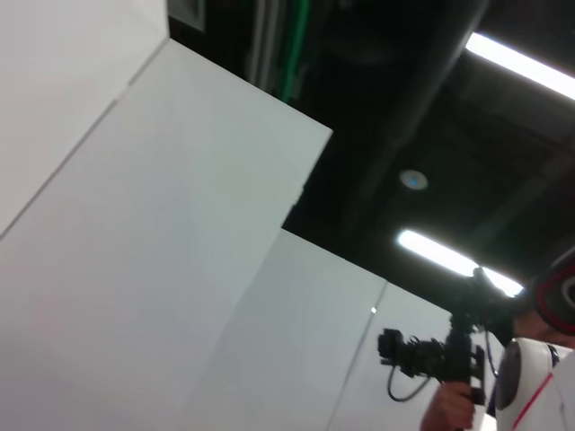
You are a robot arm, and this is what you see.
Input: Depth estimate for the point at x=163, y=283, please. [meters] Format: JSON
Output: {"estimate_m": 0.910}
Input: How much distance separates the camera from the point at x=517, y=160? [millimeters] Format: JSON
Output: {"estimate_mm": 3363}
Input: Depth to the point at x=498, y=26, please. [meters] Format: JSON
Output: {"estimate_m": 2.591}
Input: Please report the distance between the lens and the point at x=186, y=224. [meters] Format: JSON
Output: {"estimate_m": 0.959}
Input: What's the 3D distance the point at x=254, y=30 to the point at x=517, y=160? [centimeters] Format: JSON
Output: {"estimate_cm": 179.1}
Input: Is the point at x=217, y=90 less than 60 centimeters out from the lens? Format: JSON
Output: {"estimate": false}
